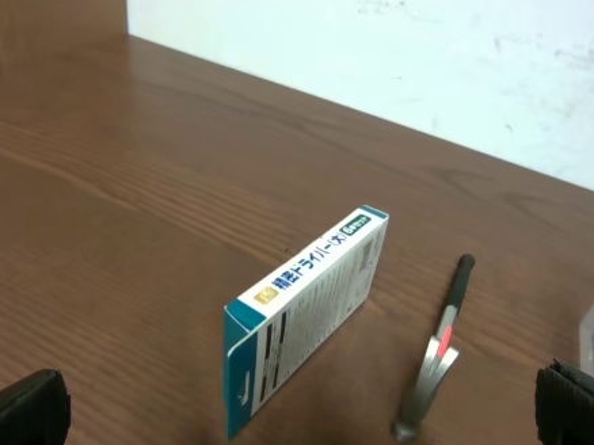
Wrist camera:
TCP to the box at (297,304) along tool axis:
4.7in
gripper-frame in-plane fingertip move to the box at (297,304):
0.4in left and 2.4in down
